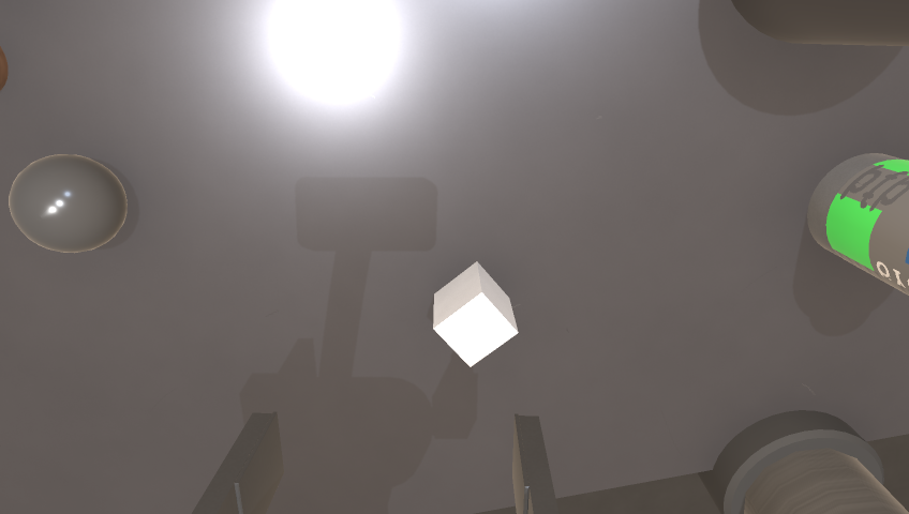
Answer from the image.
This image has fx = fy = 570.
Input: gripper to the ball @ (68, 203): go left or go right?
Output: left
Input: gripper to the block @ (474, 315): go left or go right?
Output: right
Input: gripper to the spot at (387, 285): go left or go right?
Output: left
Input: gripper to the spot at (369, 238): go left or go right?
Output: left
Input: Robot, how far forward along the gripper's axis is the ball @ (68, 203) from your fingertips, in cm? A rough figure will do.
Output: 8 cm
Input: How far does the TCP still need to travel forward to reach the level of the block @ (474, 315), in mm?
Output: 86 mm
